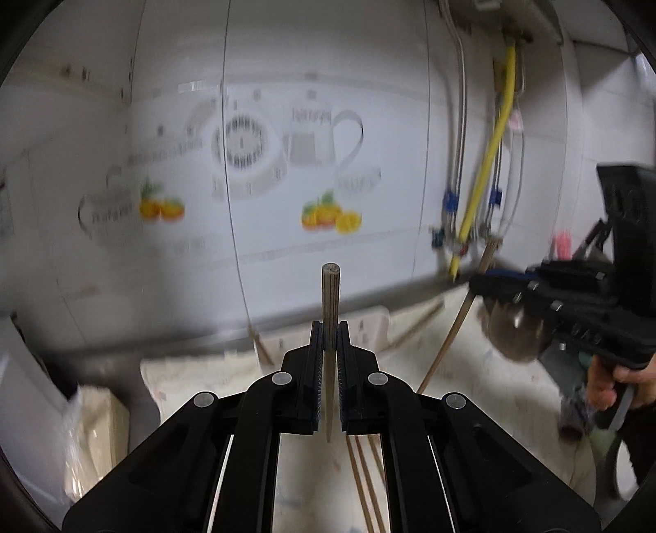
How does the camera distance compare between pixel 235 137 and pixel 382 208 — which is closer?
pixel 235 137

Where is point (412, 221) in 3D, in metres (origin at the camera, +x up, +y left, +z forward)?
(0.077, -0.143, 0.421)

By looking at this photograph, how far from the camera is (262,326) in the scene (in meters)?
0.371

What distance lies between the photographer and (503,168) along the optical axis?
0.467 meters

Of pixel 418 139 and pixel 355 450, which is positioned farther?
pixel 418 139

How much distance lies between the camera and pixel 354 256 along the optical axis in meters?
0.402

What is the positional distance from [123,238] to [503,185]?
2.466 ft

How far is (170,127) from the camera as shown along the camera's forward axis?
0.708 ft

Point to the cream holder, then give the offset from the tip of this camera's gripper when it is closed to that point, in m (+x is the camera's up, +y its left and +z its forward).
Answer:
(361,328), offset (-0.058, -0.045, 0.227)

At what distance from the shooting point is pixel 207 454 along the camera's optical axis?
4.5 cm

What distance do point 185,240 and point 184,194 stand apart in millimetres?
59

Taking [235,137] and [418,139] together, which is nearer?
[235,137]

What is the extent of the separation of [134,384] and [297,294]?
0.339m

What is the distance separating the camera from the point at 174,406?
297 millimetres

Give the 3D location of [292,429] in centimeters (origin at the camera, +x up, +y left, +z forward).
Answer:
(-5.0, 1.2, 6.4)

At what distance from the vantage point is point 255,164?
0.921ft

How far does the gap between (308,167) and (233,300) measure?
0.705 ft

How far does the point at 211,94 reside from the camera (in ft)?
0.717
